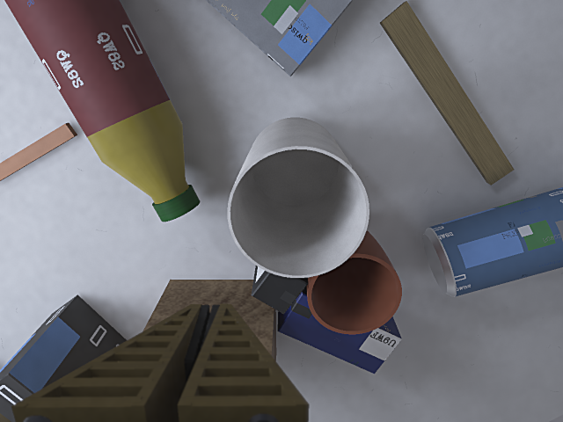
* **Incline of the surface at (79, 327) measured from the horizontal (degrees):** 90 degrees
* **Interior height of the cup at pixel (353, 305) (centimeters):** 8 centimeters
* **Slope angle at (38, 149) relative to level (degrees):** 0 degrees
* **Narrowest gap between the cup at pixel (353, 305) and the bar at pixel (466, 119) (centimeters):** 9 centimeters
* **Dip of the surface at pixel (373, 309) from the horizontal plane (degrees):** 89 degrees
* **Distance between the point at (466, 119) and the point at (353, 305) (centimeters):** 15 centimeters
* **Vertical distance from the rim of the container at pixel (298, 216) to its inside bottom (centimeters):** 10 centimeters
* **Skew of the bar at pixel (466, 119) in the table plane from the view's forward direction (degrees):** 42 degrees
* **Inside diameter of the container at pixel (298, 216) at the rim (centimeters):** 7 centimeters
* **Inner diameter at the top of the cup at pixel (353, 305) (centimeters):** 5 centimeters
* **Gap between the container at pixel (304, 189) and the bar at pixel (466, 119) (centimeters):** 7 centimeters
